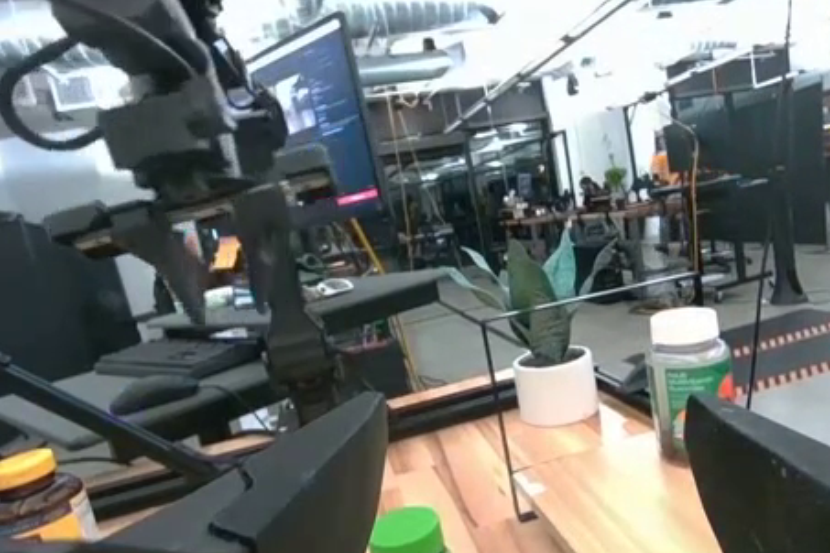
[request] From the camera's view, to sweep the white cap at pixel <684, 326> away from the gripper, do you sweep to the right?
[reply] yes
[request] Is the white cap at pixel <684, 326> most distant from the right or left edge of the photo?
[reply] left
